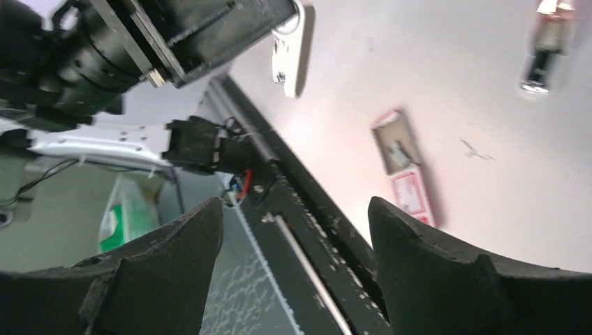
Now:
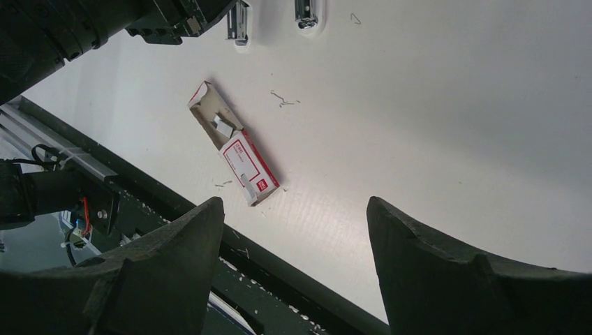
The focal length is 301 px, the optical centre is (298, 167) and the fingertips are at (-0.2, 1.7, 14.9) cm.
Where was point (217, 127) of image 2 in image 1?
[392, 153]
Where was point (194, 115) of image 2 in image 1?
[372, 135]
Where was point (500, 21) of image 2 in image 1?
out of view
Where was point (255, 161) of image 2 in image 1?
[424, 198]
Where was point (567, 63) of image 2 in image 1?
out of view
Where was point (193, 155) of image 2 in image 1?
[358, 170]
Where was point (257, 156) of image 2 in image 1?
[427, 194]
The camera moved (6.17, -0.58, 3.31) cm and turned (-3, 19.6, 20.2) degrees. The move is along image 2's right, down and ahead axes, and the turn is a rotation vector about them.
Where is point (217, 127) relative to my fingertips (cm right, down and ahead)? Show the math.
In image 1: (392, 153)
Lens distortion: small
With the camera's turn undone = (392, 153) rotated by (3, -19.6, -20.2) degrees = (276, 125)
Shift in x = 276 − 217 = 59 px
Pixels from centre = 276 − 298 = -22 px
Depth = (focal length × move right − pixels from centre × move ahead) ÷ shift = (301 × 6.17 − (-22) × 3.31) ÷ 59 = (1857.17 − (-72.82)) ÷ 59 = 1929.99 ÷ 59 = 32.7 cm
Right of the camera = (x − centre x) × depth ÷ focal length = (217 − 298) × 32.7 ÷ 301 = -8.8 cm
Down from the camera = (y − centre y) × depth ÷ focal length = (127 − 167) × 32.7 ÷ 301 = -4.3 cm
Offset = (right, down, depth) − fingertips = (-8.8, -4.3, 32.7) − (-0.2, 1.7, 14.9) = (-8.6, -6.0, 17.8) cm
Between the fingers? no
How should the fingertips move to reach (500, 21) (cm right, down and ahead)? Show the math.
In image 1: out of view, so can't triangulate
Depth by eye ≈ 20.5 cm
Right of the camera ≈ 13.9 cm
Down from the camera ≈ -10.1 cm
Offset = (right, down, depth) − fingertips = (13.9, -10.1, 20.5) − (-0.2, 1.7, 14.9) = (14.1, -11.8, 5.6) cm
Between the fingers? no
